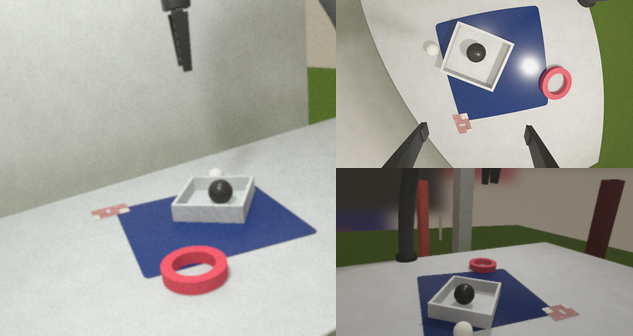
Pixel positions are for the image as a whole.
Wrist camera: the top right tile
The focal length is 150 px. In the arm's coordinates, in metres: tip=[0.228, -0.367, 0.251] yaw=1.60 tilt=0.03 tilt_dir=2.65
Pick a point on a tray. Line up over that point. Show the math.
Tray: pixel (481, 70)
Going straight down, the gripper lands at: (480, 67)
Offset right in the image ≈ 0.001 m
Offset up in the image ≈ -0.011 m
Image right, in the arm's axes = (cos(yaw), sin(yaw)) = (cos(1.60), sin(1.60)) = (-0.029, 1.000)
Image up, in the arm's axes = (-sin(yaw), cos(yaw)) = (-1.000, -0.029)
Move = offset right × image right + offset up × image up = 0.001 × (-0.029, 1.000) + (-0.011) × (-1.000, -0.029) = (0.011, 0.001) m
Goal = tip + move = (0.228, -0.367) + (0.011, 0.001) = (0.239, -0.366) m
Length of the move = √(0.011² + 0.001²) = 0.011 m
Lined up before the move (within 0.02 m)? 0.011 < 0.02, so yes
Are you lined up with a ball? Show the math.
Ball: pixel (476, 52)
Going straight down, the gripper lands at: (480, 67)
Offset right in the image ≈ -0.011 m
Offset up in the image ≈ 0.052 m
Image right, in the arm's axes = (cos(yaw), sin(yaw)) = (cos(1.60), sin(1.60)) = (-0.029, 1.000)
Image up, in the arm's axes = (-sin(yaw), cos(yaw)) = (-1.000, -0.029)
Move = offset right × image right + offset up × image up = -0.011 × (-0.029, 1.000) + 0.052 × (-1.000, -0.029) = (-0.052, -0.013) m
Goal = tip + move = (0.228, -0.367) + (-0.052, -0.013) = (0.176, -0.380) m
Length of the move = √((-0.052)² + (-0.013)²) = 0.054 m
Lined up (within 0.02 m)? 0.054 ≥ 0.02, so no
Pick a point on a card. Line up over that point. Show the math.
Card: pixel (462, 123)
Going straight down, the gripper lands at: (480, 67)
Offset right in the image ≈ -0.065 m
Offset up in the image ≈ -0.209 m
Image right, in the arm's axes = (cos(yaw), sin(yaw)) = (cos(1.60), sin(1.60)) = (-0.029, 1.000)
Image up, in the arm's axes = (-sin(yaw), cos(yaw)) = (-1.000, -0.029)
Move = offset right × image right + offset up × image up = -0.065 × (-0.029, 1.000) + (-0.209) × (-1.000, -0.029) = (0.211, -0.059) m
Goal = tip + move = (0.228, -0.367) + (0.211, -0.059) = (0.439, -0.426) m
Length of the move = √(0.211² + (-0.059)²) = 0.219 m
Lined up before the move (within 0.02 m)? 0.219 ≥ 0.02, so no
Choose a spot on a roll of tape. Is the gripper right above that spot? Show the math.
Roll of tape: pixel (563, 88)
Going straight down, the gripper lands at: (480, 67)
Offset right in the image ≈ 0.290 m
Offset up in the image ≈ -0.066 m
Image right, in the arm's axes = (cos(yaw), sin(yaw)) = (cos(1.60), sin(1.60)) = (-0.029, 1.000)
Image up, in the arm's axes = (-sin(yaw), cos(yaw)) = (-1.000, -0.029)
Move = offset right × image right + offset up × image up = 0.290 × (-0.029, 1.000) + (-0.066) × (-1.000, -0.029) = (0.058, 0.292) m
Goal = tip + move = (0.228, -0.367) + (0.058, 0.292) = (0.286, -0.075) m
Length of the move = √(0.058² + 0.292²) = 0.298 m
Lined up (within 0.02 m)? 0.298 ≥ 0.02, so no
